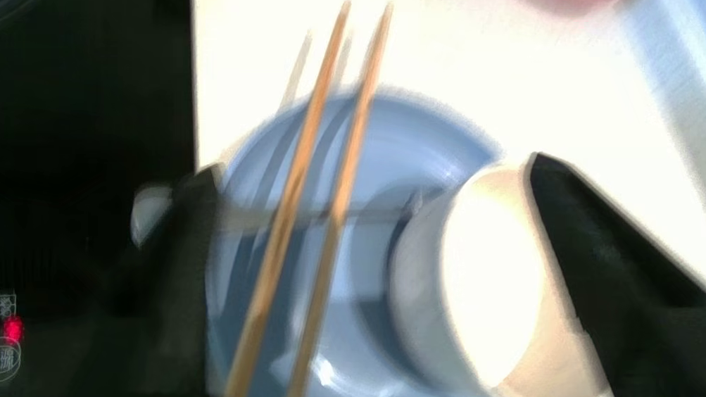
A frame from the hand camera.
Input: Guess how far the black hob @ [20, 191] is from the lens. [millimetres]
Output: Approximately 170 mm.
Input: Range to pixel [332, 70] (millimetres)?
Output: It's 264 mm away.
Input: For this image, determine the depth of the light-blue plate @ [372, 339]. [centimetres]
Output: It's roughly 21.3 cm from the lens.
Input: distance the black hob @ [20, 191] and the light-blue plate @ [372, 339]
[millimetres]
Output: I'd say 161 mm.
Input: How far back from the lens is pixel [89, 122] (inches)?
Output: Estimated at 7.6 in.
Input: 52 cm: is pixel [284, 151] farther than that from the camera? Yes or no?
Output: No.
